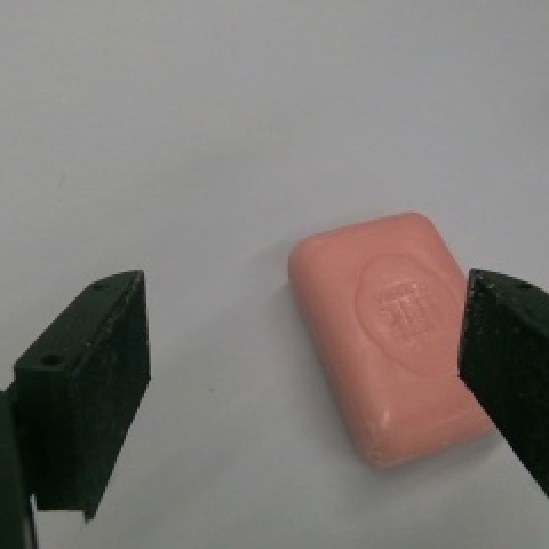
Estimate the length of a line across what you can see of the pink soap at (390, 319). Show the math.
True size ≈ 7.5 cm
Edges: (359, 225), (434, 450)
Size in the image = √((434 - 359)² + (450 - 225)²) = 237 px
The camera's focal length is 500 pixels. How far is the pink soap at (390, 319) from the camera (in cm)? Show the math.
Depth = focal length · true size / size in the image = 500 · 7.5 / 237 = 15.8 cm
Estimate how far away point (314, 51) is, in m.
0.260
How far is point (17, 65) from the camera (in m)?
0.250
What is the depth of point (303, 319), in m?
0.184
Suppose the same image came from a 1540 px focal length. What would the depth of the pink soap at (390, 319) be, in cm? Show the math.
Depth = focal length · true size / size in the image = 1540 · 7.5 / 237 = 48.7 cm
